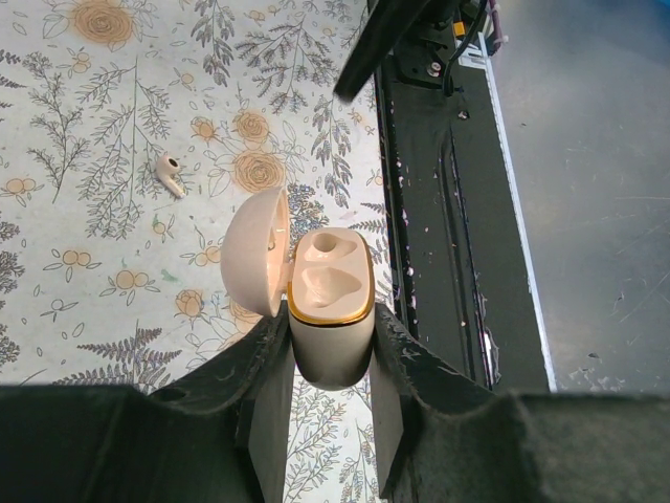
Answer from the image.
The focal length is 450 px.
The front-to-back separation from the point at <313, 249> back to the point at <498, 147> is 315 millimetres.
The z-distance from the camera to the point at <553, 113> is 498 millimetres.
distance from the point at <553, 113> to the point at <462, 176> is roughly 168 millimetres
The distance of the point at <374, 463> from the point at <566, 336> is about 213 millimetres.
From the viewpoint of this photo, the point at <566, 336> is 399 millimetres away.
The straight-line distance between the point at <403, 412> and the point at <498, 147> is 434 millimetres.
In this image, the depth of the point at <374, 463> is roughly 311 millimetres.
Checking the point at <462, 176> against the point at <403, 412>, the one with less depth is the point at <403, 412>.
